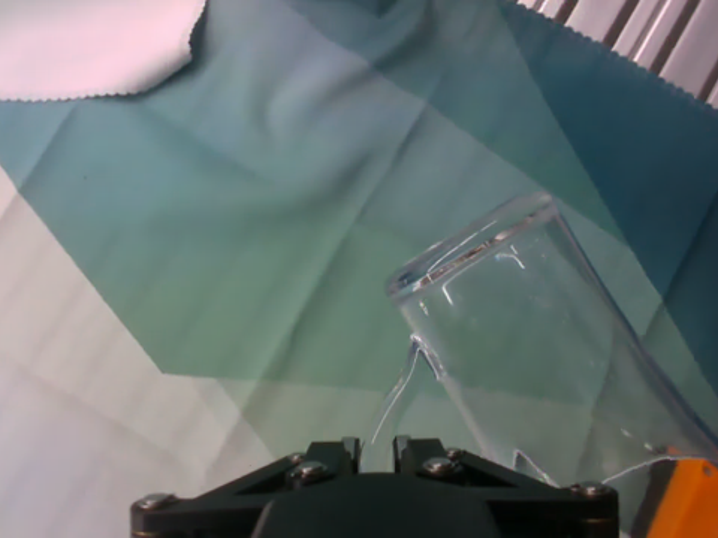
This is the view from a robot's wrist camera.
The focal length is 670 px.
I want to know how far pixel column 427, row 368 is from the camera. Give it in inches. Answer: 18.4
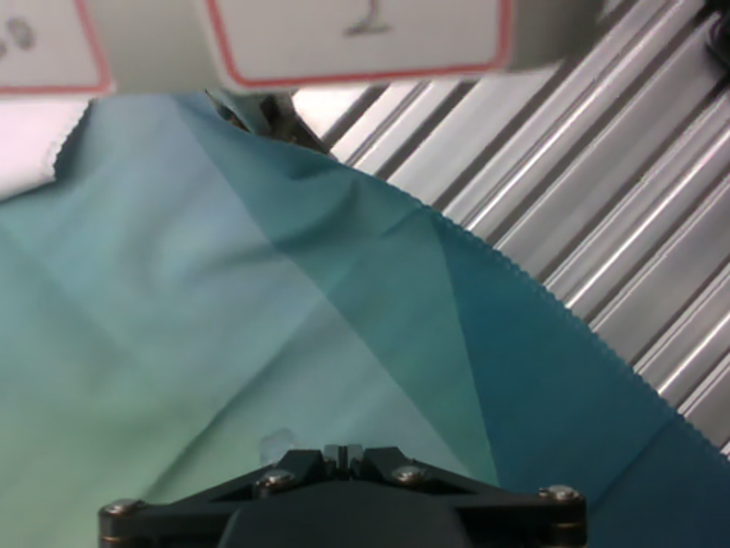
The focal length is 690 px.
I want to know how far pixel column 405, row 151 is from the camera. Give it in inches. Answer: 17.3
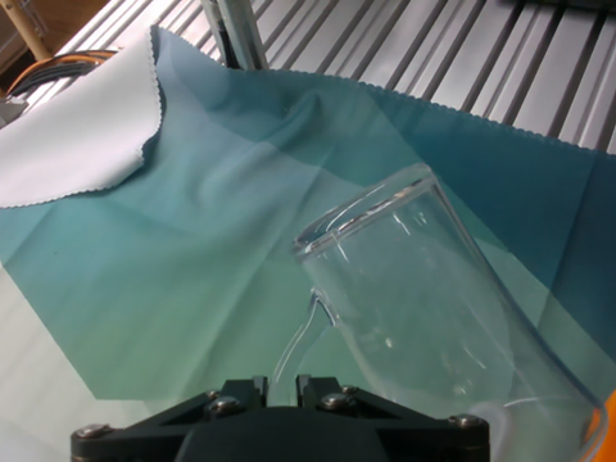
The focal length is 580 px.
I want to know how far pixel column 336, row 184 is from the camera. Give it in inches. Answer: 20.5
